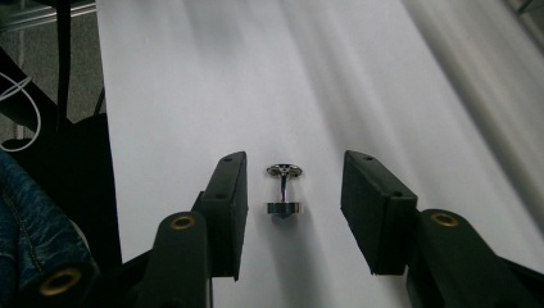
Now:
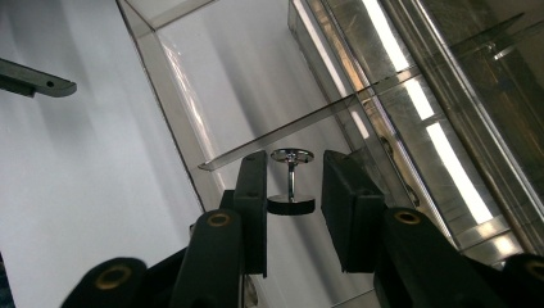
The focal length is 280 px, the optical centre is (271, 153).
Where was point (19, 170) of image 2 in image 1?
[151, 79]
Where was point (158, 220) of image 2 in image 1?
[316, 152]
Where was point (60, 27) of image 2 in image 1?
out of view
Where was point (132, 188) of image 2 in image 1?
[285, 112]
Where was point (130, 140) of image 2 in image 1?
[285, 61]
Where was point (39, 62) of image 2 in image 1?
out of view
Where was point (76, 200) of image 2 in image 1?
[213, 119]
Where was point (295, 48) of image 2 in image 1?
out of view
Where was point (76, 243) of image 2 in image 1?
[207, 168]
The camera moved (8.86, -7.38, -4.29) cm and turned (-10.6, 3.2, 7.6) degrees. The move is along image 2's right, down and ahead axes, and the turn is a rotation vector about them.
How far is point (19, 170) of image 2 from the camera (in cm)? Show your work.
Match in image 1: (151, 79)
Lens distortion: small
With the camera's turn undone = (151, 79) rotated by (10.6, -3.2, -7.6) degrees = (110, 37)
Disparity in y = 37 - 170 = -133 px
Pixels from centre = 37 - 153 = -116 px
Depth = (focal length · move down - pixels from centre · move ahead) / disparity = (280 · (-7.38) - (-116) · (-4.29)) / (-133) = (-2066.4 - 497.64) / (-133) = -2564.04 / (-133) = 19.3 cm
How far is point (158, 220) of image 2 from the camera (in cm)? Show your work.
Match in image 1: (316, 152)
Lens distortion: small
With the camera's turn undone = (316, 152) rotated by (10.6, -3.2, -7.6) degrees = (297, 95)
Disparity in x = 297 - 158 = 139 px
Pixels from centre = 297 - 271 = 26 px
Depth = (focal length · move right - pixels from centre · move ahead) / disparity = (280 · 8.86 - 26 · (-4.29)) / 139 = (2480.8 - (-111.54)) / 139 = 2592.34 / 139 = 18.6 cm
